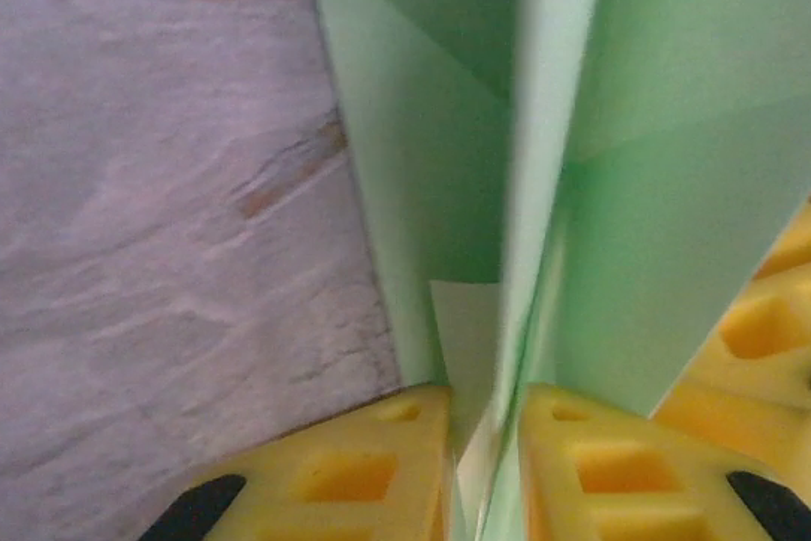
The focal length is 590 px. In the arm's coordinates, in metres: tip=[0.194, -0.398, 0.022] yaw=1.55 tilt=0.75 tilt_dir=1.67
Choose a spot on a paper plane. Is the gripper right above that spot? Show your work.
Paper plane: at (692, 60)
Going straight down, the gripper lands at: (483, 415)
Offset right in the image ≈ 0.012 m
Offset up in the image ≈ 0.056 m
Image right, in the arm's axes = (cos(yaw), sin(yaw)) = (cos(1.55), sin(1.55)) = (0.021, 1.000)
Image up, in the arm's axes = (-sin(yaw), cos(yaw)) = (-1.000, 0.021)
Move = offset right * image right + offset up * image up = 0.012 * (0.021, 1.000) + 0.056 * (-1.000, 0.021) = (-0.056, 0.013) m
New position = tip + move = (0.194, -0.398) + (-0.056, 0.013) = (0.138, -0.385) m
Distance to move = sqrt((-0.056)^2 + 0.013^2) = 0.057 m
Lined up (within 0.02 m)? 0.057 >= 0.02, so no
